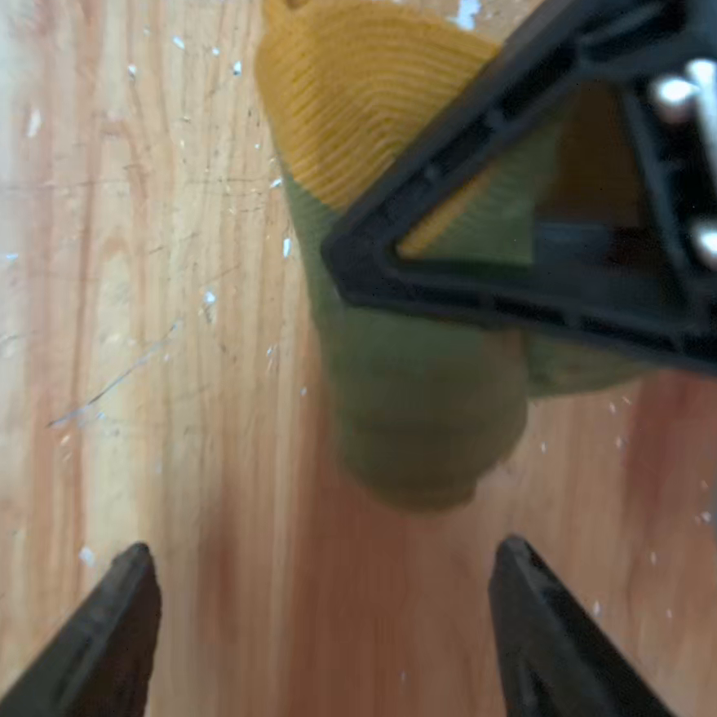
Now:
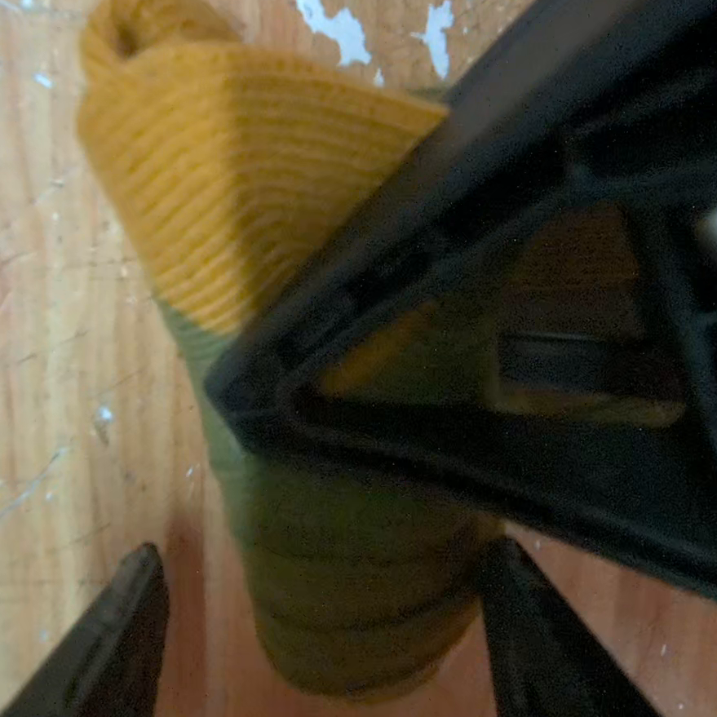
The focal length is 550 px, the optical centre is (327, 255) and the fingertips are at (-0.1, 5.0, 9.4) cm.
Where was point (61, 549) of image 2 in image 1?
[173, 401]
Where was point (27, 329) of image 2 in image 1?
[158, 227]
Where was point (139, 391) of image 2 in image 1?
[235, 282]
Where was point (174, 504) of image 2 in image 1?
[257, 375]
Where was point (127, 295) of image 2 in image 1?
[229, 207]
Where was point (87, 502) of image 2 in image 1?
[193, 366]
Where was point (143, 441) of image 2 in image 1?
[236, 322]
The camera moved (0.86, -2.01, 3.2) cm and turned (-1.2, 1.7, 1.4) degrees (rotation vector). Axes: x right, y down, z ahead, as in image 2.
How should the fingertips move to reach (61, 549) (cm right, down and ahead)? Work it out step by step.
Same point in image 1: (173, 401)
Lens distortion: small
Corrected for the turn = (173, 401) rotated by (1.2, -1.7, -1.4) degrees = (160, 394)
Disparity in y = 394 - 549 = -155 px
Pixels from centre = 394 - 255 = 139 px
Depth = (focal length * move down - pixels from centre * move ahead) / disparity = (550 * (-2.01) - 139 * 3.2) / (-155) = (-1105.5 - 444.8) / (-155) = -1550.3 / (-155) = 10.0 cm
Right of the camera: about -4.9 cm
Down from the camera: about 5.0 cm
From the fingertips = (right, down, depth) - fingertips = (-4.9, 5.0, 10.0) - (-0.1, 5.0, 9.4) = (-4.8, 0.0, 0.6) cm
Is that point where the fingertips would close? maybe
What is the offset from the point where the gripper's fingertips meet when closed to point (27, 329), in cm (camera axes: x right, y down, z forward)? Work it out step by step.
Same point in image 1: (158, 227)
Lens distortion: small
Corrected for the turn = (158, 227) rotated by (1.2, -1.7, -1.4) degrees = (139, 219)
Disparity in x = 139 - 27 = 112 px
Pixels from centre = 139 - 327 = -188 px
Depth = (focal length * move right - pixels from centre * move ahead) / disparity = (550 * 0.86 - (-188) * 3.2) / 112 = (473 - (-601.6)) / 112 = 1074.6 / 112 = 9.6 cm
Right of the camera = (x - centre x) * depth / focal length = (27 - 327) * 9.6 / 550 = -5.2 cm
Down from the camera = (y - centre y) * depth / focal length = (329 - 255) * 9.6 / 550 = 1.3 cm
From the fingertips = (right, down, depth) - fingertips = (-5.2, 1.3, 9.6) - (-0.1, 5.0, 9.4) = (-5.1, -3.7, 0.2) cm
Is that point where the fingertips would close? no
